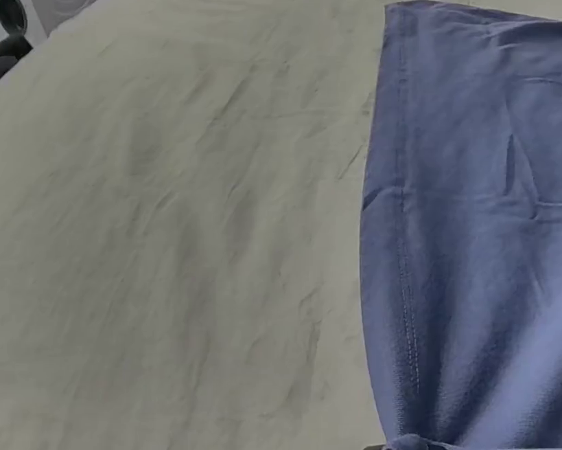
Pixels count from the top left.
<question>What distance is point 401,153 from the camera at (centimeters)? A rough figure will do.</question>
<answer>22</answer>
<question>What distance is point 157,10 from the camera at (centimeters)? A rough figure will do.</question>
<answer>58</answer>
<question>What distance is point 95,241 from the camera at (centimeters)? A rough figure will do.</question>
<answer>24</answer>
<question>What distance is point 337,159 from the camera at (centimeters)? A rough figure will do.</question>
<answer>23</answer>
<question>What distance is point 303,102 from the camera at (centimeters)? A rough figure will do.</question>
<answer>28</answer>
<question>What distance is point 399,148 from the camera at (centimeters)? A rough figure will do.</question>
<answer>22</answer>
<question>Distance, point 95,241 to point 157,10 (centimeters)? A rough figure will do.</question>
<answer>50</answer>
